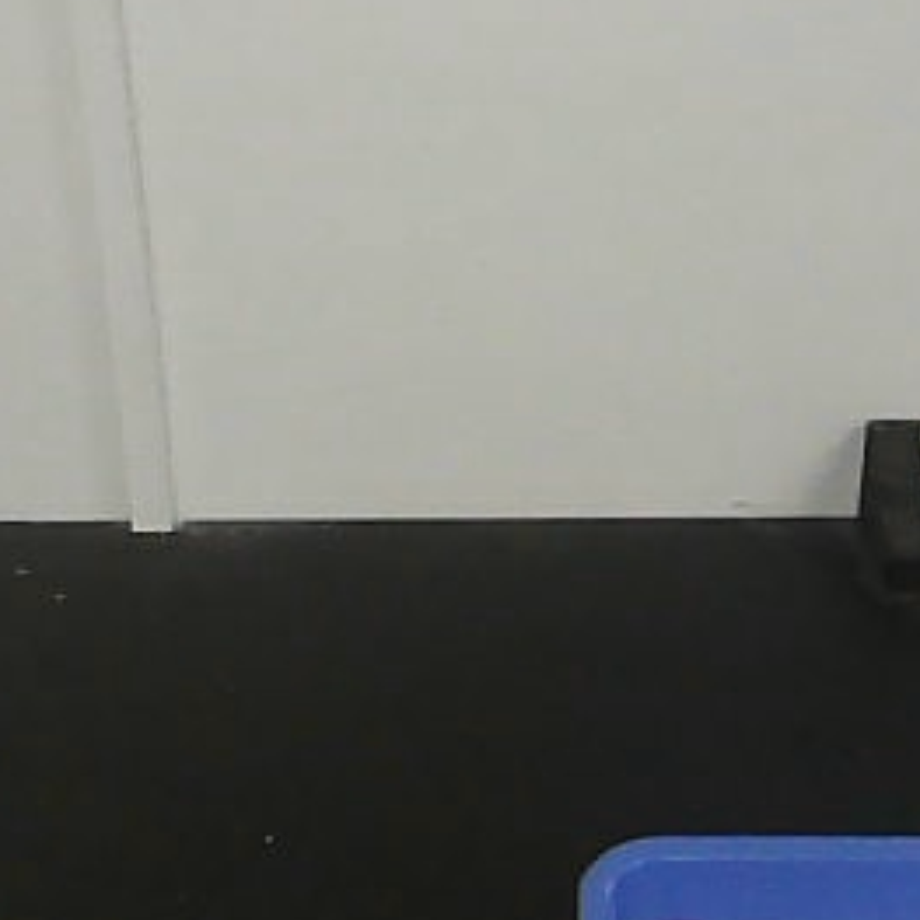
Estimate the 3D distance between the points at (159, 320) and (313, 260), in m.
0.097
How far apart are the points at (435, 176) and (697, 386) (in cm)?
20.1
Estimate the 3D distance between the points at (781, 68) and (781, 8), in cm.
3.3
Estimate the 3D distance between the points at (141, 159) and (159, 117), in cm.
2.7
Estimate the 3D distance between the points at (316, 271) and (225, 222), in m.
0.059
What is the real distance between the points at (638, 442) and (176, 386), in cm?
27.9
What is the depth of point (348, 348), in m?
1.020
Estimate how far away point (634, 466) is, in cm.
105.2
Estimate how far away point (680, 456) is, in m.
1.052
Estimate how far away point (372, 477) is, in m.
1.057
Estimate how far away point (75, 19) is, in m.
0.929
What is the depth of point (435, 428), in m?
1.046
